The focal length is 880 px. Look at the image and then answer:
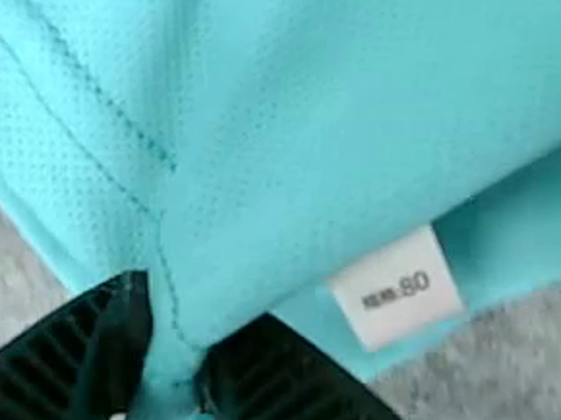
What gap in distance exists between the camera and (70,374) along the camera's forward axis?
104 millimetres

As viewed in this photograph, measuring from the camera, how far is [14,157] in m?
0.126

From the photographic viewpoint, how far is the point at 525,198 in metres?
0.129

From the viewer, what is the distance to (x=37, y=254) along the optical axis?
0.450 ft

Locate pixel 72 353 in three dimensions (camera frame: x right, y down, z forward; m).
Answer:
(-0.026, 0.018, 0.108)

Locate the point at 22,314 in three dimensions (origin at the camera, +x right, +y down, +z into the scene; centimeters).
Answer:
(-4.2, 1.7, 14.0)

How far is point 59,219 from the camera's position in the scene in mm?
128

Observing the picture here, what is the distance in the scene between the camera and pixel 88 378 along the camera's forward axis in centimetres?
10.3

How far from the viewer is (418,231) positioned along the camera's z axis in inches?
4.73

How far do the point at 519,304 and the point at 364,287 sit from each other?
3.1 cm

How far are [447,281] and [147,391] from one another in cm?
4.3

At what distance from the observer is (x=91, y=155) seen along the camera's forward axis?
12.5 cm

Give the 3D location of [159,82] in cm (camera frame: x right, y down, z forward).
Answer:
(-1.7, -1.8, 12.2)

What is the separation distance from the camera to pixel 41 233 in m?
0.133
